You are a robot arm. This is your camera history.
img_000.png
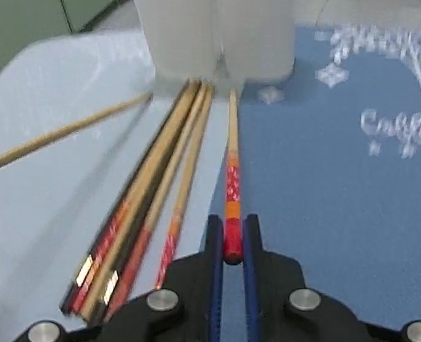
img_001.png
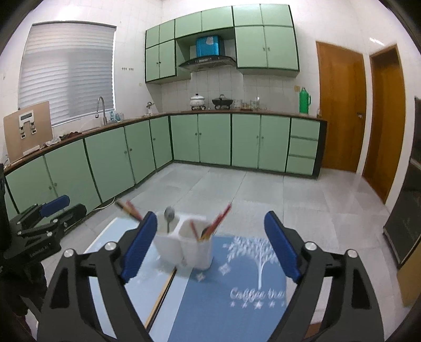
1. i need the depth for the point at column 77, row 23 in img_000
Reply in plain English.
Looking through the camera, the point at column 77, row 23 in img_000 is about 173.0 cm away.
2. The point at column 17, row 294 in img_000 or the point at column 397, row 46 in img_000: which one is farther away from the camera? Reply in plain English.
Between the point at column 17, row 294 in img_000 and the point at column 397, row 46 in img_000, the more distant from the lens is the point at column 397, row 46 in img_000.
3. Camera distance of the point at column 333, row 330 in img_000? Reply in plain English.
From where the picture was taken, the point at column 333, row 330 in img_000 is about 6.3 cm away.
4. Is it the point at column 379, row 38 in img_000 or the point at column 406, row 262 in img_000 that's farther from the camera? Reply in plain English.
Between the point at column 379, row 38 in img_000 and the point at column 406, row 262 in img_000, the more distant from the lens is the point at column 379, row 38 in img_000.
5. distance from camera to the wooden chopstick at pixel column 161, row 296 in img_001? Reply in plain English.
Looking through the camera, the wooden chopstick at pixel column 161, row 296 in img_001 is about 27.3 cm away.
